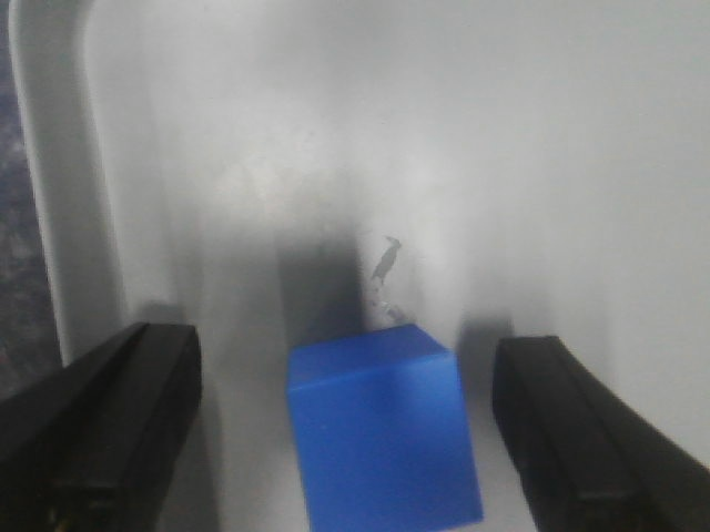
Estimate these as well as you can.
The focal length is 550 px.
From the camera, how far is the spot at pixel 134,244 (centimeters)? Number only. 14.0
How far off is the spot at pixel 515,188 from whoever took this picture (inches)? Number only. 6.0
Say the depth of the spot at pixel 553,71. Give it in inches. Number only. 6.1
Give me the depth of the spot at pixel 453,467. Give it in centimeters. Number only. 11.5
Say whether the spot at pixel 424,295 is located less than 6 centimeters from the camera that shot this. No
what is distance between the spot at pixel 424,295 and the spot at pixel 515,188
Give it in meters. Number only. 0.039
